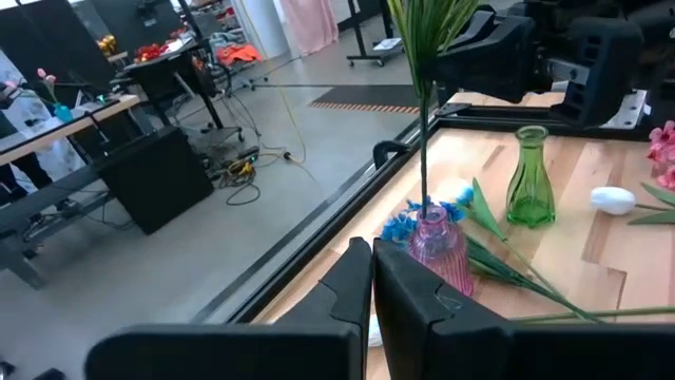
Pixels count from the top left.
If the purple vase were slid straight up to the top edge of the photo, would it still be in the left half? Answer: no
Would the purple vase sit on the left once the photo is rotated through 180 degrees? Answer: yes
